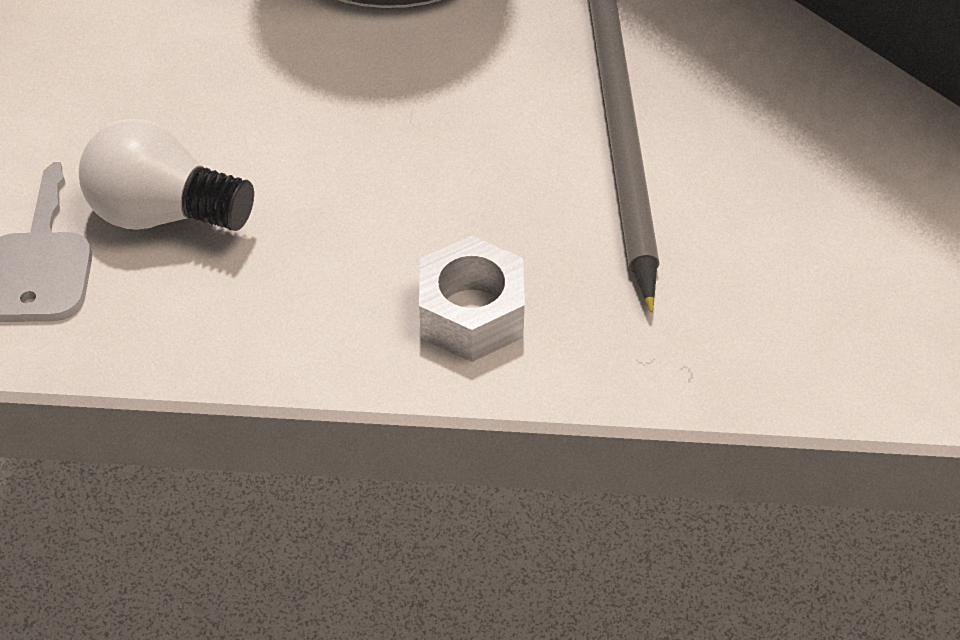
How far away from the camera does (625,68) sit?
420mm

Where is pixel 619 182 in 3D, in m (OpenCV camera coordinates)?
(0.037, -0.037, 0.395)

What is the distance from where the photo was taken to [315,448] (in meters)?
0.369

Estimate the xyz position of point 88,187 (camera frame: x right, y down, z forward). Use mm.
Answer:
(-99, -34, 376)

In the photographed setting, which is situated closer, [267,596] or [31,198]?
[31,198]

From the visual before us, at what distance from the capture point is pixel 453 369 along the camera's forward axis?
1.197ft

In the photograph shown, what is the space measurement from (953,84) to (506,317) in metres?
0.154

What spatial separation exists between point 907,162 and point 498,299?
12.8cm

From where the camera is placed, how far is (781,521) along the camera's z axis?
1251mm

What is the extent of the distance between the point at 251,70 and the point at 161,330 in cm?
9.5

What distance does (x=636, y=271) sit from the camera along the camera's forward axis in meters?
0.377

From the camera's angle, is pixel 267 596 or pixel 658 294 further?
pixel 267 596

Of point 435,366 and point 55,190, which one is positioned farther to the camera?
point 55,190

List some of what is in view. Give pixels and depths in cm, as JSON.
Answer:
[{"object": "key", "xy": [44, 263], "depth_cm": 38.2}]

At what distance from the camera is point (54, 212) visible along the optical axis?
0.394 meters

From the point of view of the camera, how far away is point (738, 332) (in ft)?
1.220

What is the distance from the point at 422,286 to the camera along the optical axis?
0.363m

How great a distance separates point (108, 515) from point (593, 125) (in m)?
0.935
